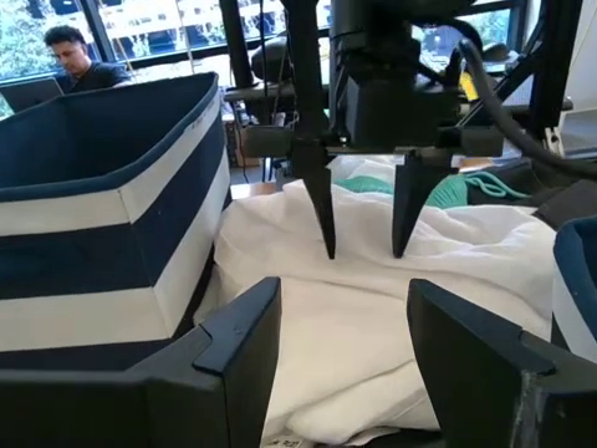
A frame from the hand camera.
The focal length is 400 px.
If I drew a straight line from the spot at pixel (335, 74) to the spot at pixel (167, 193), how long would it be? I need it in metres.
Answer:
About 0.180 m.
Is the spot at pixel (105, 45) at a shallower depth than the spot at pixel (167, 193)? Write 1 for yes and 0 for no.
Answer:
0
I'd like the distance from the camera to the spot at pixel (236, 408). I need it in metres.
Answer:
About 0.070 m.
